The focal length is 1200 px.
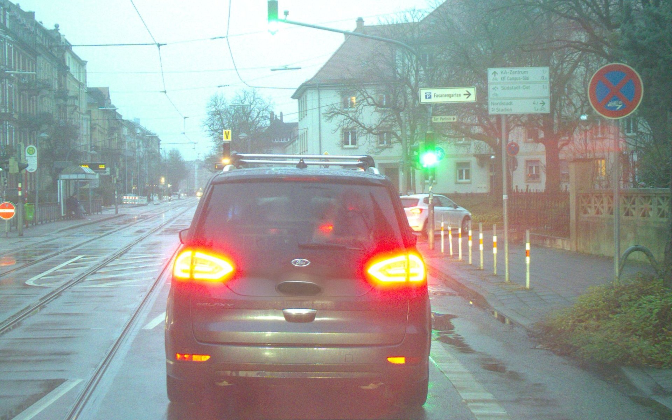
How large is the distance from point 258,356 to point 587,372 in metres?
4.45

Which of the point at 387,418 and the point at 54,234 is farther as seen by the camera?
the point at 54,234

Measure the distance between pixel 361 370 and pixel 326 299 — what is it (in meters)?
0.49

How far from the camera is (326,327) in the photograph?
24.7 ft

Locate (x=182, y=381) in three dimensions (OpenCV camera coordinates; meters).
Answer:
(-0.96, 1.10, 7.58)

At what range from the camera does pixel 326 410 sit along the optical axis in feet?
24.7

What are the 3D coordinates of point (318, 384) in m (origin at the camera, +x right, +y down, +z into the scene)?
(-0.10, 1.11, 7.48)

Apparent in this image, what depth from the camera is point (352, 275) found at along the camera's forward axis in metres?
7.55

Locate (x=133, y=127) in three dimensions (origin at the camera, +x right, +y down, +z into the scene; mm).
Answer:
(-7244, -2817, 43305)

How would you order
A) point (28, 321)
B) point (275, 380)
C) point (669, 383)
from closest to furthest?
point (275, 380) < point (669, 383) < point (28, 321)

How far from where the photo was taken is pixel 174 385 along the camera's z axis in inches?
298

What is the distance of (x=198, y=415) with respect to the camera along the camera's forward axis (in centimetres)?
753

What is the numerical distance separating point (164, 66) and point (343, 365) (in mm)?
36641

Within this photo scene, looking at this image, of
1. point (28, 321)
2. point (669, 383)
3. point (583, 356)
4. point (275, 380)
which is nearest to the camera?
point (275, 380)

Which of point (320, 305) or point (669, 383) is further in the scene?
point (669, 383)

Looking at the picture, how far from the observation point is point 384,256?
7655 mm

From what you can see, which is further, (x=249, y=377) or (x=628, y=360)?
(x=628, y=360)

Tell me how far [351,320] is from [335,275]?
0.30 meters

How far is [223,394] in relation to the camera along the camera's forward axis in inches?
297

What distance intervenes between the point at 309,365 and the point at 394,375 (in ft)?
1.78

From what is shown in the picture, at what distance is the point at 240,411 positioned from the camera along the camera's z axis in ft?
24.6

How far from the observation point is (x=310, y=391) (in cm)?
752

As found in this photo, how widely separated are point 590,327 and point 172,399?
19.7 ft
